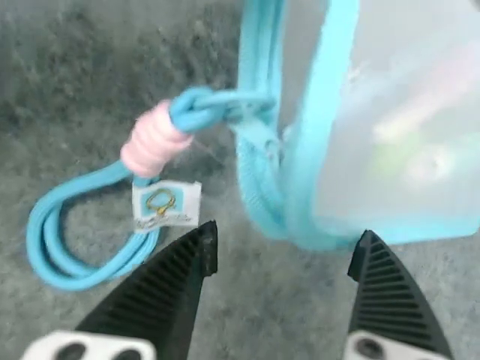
**Question:** Can I get the width of the small white tag at [167, 202]?
**Answer:** 2.3 cm

**Question:** Along whichever side is longest, how long is the small white tag at [167, 202]?
**Answer:** 3.3 cm

